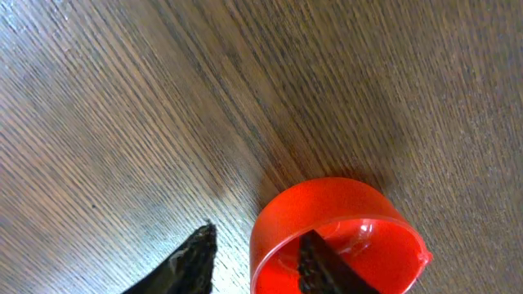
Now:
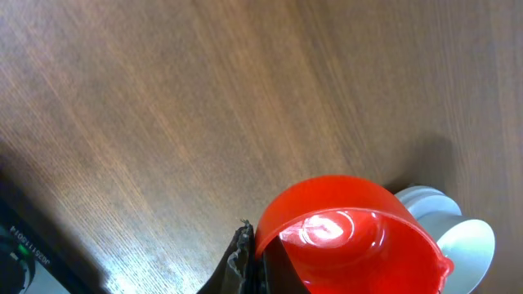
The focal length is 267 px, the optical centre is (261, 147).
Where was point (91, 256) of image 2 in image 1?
out of view
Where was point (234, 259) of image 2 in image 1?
on the gripper
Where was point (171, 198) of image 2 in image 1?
out of view
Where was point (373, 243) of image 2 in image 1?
moved
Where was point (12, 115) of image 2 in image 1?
out of view
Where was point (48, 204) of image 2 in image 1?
out of view
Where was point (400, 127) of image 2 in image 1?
out of view
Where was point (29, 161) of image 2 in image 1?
out of view
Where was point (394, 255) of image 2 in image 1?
on the gripper
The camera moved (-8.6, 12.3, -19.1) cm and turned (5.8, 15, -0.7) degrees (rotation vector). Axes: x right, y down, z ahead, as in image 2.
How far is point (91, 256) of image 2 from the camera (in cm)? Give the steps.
In image 1: out of view, so can't triangulate
Depth ~ 26.7 cm
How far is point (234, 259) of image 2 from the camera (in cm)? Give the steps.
In image 1: it moves with the camera, so can't triangulate
Depth ~ 6.9 cm
